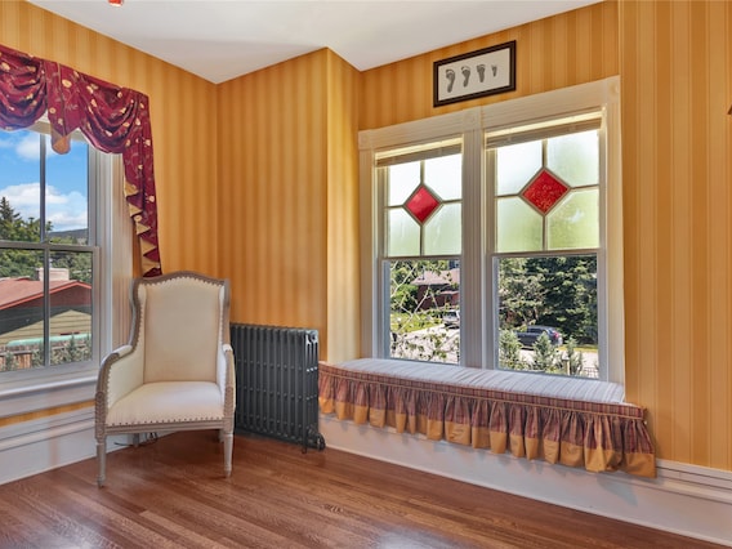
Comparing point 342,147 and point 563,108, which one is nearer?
point 563,108

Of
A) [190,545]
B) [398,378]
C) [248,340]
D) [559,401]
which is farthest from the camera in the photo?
[248,340]

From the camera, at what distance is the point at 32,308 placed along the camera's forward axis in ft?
8.42

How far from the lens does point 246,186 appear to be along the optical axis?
11.2 feet

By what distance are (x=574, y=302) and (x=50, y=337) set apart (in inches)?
125

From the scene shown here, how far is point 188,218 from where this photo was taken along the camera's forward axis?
11.1 feet

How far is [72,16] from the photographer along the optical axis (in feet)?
8.54

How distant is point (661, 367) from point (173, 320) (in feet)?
9.06

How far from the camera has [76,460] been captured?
8.71ft

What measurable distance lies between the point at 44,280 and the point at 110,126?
3.40 feet

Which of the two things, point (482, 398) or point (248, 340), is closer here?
point (482, 398)

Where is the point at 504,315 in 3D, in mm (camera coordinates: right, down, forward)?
(887, 262, 2898)

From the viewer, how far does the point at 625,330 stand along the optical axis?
219 cm

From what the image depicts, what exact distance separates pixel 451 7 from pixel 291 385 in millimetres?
2526

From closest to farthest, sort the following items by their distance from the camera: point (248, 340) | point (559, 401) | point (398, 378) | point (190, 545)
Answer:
point (190, 545) < point (559, 401) < point (398, 378) < point (248, 340)

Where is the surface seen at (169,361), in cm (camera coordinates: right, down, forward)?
(-129, 57, 286)

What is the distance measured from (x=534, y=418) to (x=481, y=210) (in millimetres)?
1305

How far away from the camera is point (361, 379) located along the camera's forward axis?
283 cm

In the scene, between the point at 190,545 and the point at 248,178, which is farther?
the point at 248,178

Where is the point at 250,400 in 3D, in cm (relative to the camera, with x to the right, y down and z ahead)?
(-83, 91, 317)

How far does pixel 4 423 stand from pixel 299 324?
177cm

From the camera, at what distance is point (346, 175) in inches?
128

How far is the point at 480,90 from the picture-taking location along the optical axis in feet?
9.55
